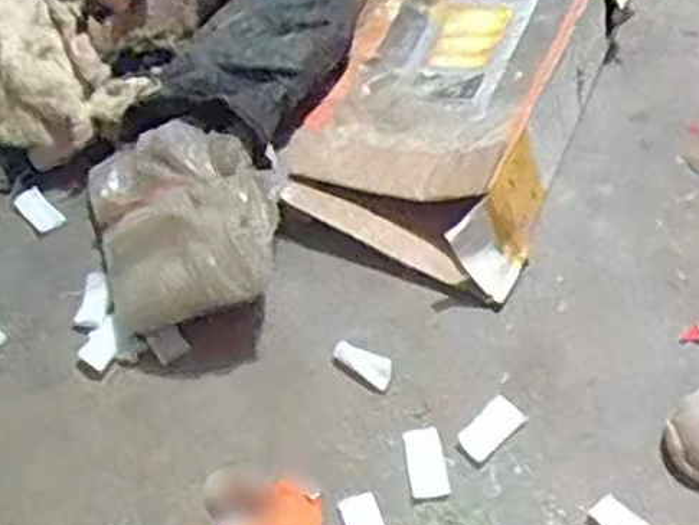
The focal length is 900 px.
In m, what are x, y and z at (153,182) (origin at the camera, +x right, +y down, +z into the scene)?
(-0.220, -0.090, 1.003)

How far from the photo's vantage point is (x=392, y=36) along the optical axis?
49.11 inches

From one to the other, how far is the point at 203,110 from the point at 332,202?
0.184 meters

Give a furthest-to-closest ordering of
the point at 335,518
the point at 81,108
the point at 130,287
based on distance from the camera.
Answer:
the point at 81,108 > the point at 130,287 > the point at 335,518

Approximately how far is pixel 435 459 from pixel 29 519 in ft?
1.333

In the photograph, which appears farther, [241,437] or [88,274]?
[88,274]

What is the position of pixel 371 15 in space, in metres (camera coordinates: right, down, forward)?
(0.030, -0.347, 1.259)

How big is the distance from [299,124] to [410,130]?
139mm

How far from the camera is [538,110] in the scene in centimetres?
105.0

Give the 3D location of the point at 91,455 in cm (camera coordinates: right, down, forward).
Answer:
(-26.2, 19.6, 90.8)

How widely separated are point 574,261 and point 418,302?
184 mm

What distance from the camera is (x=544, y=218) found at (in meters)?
1.070

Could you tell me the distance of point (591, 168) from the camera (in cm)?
113.0

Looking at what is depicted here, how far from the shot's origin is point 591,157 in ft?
3.741

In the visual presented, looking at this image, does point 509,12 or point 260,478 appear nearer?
point 260,478

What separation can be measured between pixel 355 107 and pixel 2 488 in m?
0.620

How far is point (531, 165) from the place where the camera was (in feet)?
3.436

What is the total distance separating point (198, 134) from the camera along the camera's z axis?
1.007 metres

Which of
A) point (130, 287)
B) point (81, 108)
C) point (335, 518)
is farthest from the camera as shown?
point (81, 108)

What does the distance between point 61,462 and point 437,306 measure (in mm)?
435

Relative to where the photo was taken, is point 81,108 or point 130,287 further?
point 81,108

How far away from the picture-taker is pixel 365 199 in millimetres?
1074

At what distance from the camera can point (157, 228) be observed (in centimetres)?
95.8
